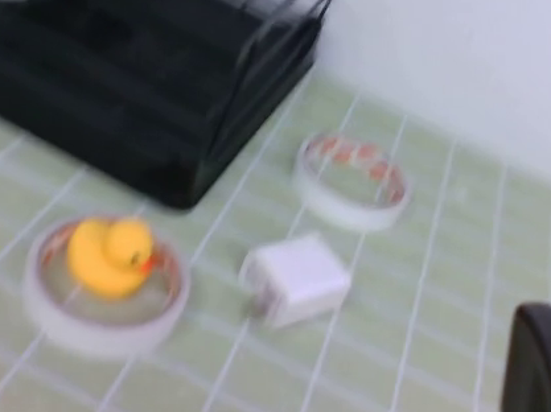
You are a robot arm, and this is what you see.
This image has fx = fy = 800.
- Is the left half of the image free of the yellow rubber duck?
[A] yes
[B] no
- [B]
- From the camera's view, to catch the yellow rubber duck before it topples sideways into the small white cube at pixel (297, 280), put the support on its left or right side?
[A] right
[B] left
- [A]
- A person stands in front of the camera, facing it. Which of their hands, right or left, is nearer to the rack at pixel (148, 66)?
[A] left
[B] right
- [B]
